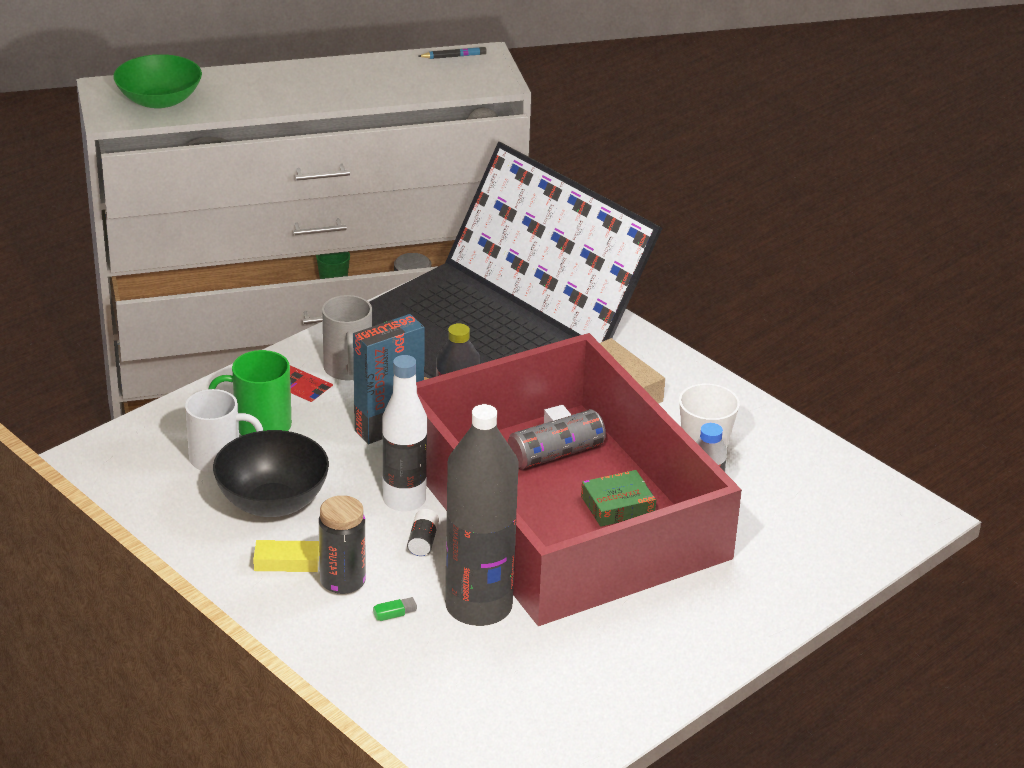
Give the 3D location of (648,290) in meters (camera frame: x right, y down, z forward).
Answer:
(0.315, -0.216, 4.964)

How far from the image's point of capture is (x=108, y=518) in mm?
2607

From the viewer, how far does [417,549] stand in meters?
2.862

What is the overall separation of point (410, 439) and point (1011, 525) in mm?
1849

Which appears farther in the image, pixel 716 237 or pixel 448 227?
pixel 716 237

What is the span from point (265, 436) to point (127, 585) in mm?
434

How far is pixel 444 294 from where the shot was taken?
3356 millimetres

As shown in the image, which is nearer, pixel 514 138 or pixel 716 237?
pixel 514 138

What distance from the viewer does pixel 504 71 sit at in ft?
13.737

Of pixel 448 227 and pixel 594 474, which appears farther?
pixel 448 227

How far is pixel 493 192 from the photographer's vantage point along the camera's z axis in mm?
3388

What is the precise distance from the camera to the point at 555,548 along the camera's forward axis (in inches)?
106.55

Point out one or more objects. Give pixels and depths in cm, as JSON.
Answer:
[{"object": "mug", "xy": [212, 425], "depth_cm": 295.3}, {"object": "laptop", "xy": [528, 265], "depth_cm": 333.5}]

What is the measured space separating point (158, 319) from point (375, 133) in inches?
21.62

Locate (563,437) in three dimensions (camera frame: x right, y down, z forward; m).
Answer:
(0.072, 0.075, 3.013)

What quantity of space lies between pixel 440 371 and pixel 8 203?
2.448 m

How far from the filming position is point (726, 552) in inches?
112.97

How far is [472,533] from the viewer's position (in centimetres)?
267.3
